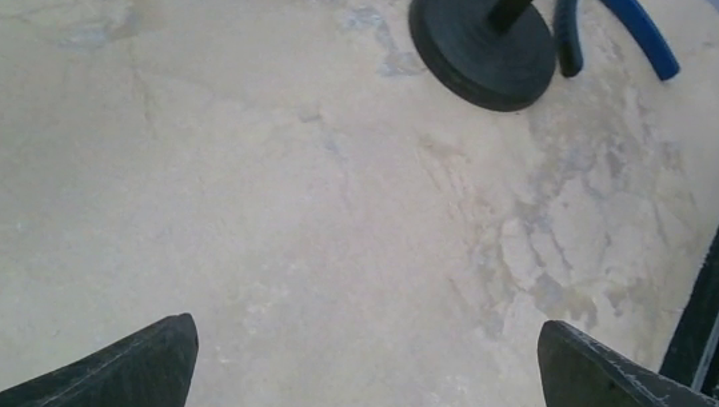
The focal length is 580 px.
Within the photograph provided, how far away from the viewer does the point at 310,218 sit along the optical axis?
11.71 inches

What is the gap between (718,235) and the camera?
0.415m

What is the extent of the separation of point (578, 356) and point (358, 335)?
0.175 metres

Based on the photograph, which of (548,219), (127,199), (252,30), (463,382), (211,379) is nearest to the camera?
(211,379)

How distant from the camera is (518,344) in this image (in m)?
0.311

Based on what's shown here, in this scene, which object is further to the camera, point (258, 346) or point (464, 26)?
point (464, 26)

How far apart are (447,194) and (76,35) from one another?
0.686 ft

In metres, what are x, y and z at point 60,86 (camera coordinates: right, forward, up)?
(-0.140, 0.280, 0.055)

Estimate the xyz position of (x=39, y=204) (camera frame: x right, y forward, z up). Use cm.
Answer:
(-13.7, 25.4, -0.1)

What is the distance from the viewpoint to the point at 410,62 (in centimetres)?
36.9

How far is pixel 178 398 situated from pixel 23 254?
145 millimetres

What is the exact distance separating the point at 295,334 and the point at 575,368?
0.571 ft

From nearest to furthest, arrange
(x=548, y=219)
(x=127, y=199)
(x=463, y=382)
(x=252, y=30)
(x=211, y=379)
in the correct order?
(x=211, y=379) → (x=127, y=199) → (x=463, y=382) → (x=252, y=30) → (x=548, y=219)

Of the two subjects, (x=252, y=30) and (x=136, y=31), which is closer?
(x=136, y=31)

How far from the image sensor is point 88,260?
251mm

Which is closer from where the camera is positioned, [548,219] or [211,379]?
[211,379]

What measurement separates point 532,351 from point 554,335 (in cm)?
19.6

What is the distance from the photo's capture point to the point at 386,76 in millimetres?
357

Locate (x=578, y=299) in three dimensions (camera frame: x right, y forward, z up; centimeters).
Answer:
(13.3, 33.9, -5.8)

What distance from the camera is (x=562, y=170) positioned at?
0.379m

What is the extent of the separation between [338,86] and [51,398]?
27.0 cm

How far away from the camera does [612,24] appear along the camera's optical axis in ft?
1.545

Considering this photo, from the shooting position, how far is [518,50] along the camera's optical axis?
38.9 cm
